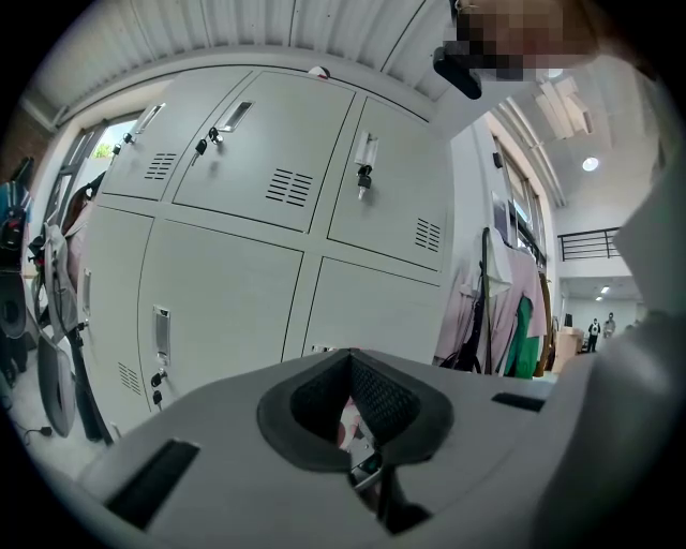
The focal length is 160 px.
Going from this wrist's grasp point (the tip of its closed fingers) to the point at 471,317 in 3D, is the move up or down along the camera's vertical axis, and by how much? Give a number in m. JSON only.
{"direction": "down", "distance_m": 0.211}

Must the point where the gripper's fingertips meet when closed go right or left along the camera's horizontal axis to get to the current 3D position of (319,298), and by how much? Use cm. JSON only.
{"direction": "left", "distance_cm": 4.9}

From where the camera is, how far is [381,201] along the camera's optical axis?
0.971 feet

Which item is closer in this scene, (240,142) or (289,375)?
(289,375)

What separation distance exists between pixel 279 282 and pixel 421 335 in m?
0.30

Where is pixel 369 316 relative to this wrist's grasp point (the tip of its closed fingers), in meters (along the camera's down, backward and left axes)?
(0.028, -0.171, -0.034)

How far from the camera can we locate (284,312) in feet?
0.79

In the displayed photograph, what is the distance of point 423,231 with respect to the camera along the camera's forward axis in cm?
32.3

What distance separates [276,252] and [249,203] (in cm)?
9.6

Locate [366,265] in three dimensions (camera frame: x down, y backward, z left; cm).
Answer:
(-1.1, -28.2, -3.6)

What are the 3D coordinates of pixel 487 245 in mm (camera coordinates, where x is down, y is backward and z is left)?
(-147, -724, -786)

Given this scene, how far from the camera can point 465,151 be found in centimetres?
109.7

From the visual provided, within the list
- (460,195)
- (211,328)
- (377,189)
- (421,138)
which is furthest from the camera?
(460,195)

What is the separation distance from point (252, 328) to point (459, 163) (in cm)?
169.6

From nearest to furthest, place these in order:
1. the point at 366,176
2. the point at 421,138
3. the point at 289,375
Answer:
the point at 289,375
the point at 366,176
the point at 421,138

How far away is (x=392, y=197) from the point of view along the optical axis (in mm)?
304

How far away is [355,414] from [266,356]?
216 mm

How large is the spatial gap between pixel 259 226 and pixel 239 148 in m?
0.17

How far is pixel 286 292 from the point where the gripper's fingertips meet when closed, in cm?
16.9

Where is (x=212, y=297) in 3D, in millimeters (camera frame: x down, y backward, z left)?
(41, -211, 209)

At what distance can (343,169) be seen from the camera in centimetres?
27.7

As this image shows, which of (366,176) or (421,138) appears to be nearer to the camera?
(366,176)

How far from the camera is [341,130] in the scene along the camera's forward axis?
0.911 ft

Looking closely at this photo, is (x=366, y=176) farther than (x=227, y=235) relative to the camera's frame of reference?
Yes

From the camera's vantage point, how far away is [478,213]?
1079 mm

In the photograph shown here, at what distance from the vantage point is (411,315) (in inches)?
12.06

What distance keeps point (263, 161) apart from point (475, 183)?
1656 mm
